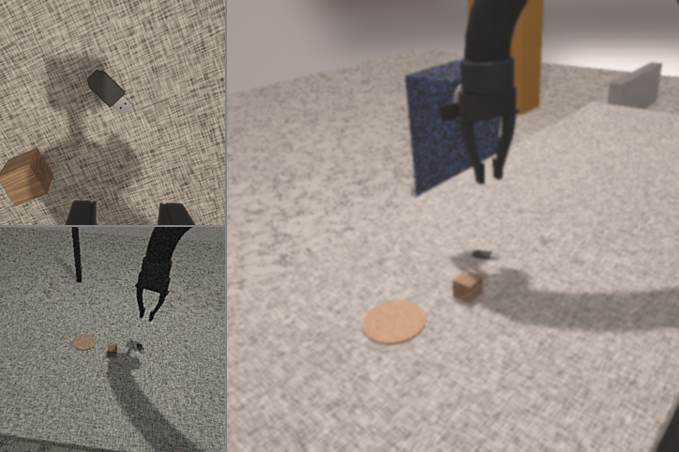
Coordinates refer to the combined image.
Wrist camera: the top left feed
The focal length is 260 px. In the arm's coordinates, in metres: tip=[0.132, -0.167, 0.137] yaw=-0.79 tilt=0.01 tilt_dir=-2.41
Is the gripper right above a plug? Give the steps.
Plug: at (108, 91)
Going straight down, the gripper lands at: (111, 105)
Gap right in the image ≈ -0.004 m
Gap up in the image ≈ 0.012 m
Image right, in the arm's axes = (cos(yaw), sin(yaw)) = (cos(-0.79), sin(-0.79)) = (0.704, -0.710)
Image up, in the arm's axes = (-sin(yaw), cos(yaw)) = (0.710, 0.704)
Move = gap right × image right + gap up × image up = -0.004 × (0.704, -0.710) + 0.012 × (0.710, 0.704) = (0.006, 0.011) m
Goal = tip + move = (0.132, -0.167) + (0.006, 0.011) = (0.138, -0.156) m
Length of the move = √(0.006² + 0.011²) = 0.013 m
Lined up (within 0.02 m)? 0.013 < 0.02, so yes
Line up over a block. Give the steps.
Block: at (25, 177)
Going straight down, the gripper lands at: (111, 105)
Gap right in the image ≈ -0.070 m
Gap up in the image ≈ -0.055 m
Image right, in the arm's axes = (cos(yaw), sin(yaw)) = (cos(-0.79), sin(-0.79)) = (0.704, -0.710)
Image up, in the arm's axes = (-sin(yaw), cos(yaw)) = (0.710, 0.704)
Move = gap right × image right + gap up × image up = -0.070 × (0.704, -0.710) + (-0.055) × (0.710, 0.704) = (-0.088, 0.011) m
Goal = tip + move = (0.132, -0.167) + (-0.088, 0.011) = (0.044, -0.156) m
Length of the move = √((-0.088)² + 0.011²) = 0.089 m
Lined up before the move (within 0.02 m)? 0.089 ≥ 0.02, so no
